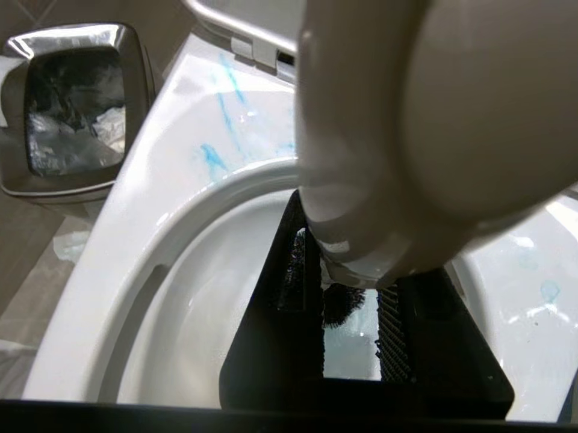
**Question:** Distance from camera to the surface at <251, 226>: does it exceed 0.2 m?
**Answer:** yes

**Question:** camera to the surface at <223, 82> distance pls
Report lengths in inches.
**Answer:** The camera is 12.9 in from the surface at <223, 82>.

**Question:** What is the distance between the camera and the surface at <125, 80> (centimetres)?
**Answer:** The depth is 49.2 cm.

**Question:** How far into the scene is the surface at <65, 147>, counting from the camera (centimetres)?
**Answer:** Approximately 51.2 cm.

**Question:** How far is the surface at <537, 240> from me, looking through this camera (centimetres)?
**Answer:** 28.9 cm from the camera.

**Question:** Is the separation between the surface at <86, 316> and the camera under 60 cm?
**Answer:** yes

